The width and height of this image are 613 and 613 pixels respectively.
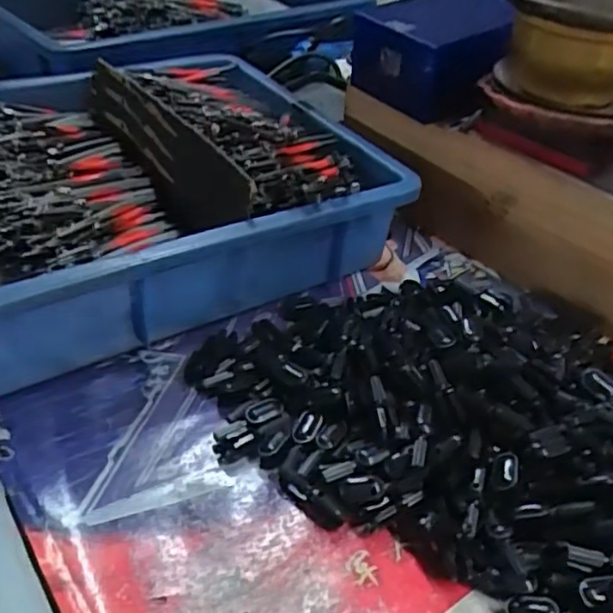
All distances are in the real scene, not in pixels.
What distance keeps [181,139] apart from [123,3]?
46.4cm

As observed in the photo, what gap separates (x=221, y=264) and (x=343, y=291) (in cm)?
10.6

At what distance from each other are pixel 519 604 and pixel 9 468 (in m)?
0.26

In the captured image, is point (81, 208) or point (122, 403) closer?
point (122, 403)

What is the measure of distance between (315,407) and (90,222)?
0.19m

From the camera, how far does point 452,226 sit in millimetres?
565

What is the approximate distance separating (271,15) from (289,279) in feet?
1.44

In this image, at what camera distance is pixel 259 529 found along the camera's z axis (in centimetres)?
32.9

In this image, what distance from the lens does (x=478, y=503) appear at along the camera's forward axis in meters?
0.32

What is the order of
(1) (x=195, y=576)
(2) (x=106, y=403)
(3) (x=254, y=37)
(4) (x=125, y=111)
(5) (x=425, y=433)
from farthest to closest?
(3) (x=254, y=37) > (4) (x=125, y=111) > (2) (x=106, y=403) > (5) (x=425, y=433) > (1) (x=195, y=576)

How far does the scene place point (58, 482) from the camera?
1.122 feet

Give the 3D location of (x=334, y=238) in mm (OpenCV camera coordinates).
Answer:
(19, -47, 445)

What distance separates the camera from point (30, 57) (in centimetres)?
71.9

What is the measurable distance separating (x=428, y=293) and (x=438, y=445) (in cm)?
13.0

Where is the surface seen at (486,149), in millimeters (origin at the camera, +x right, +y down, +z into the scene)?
(133, -116, 478)

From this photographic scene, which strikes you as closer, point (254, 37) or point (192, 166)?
point (192, 166)

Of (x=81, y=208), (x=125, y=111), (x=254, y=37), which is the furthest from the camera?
(x=254, y=37)

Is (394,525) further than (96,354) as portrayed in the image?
No

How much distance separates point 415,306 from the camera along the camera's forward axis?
425 mm

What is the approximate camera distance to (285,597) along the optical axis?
11.90 inches

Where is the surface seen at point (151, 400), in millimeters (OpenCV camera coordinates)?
(-92, 56, 393)

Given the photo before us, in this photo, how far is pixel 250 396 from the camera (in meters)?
0.39

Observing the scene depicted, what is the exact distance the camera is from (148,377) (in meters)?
0.41
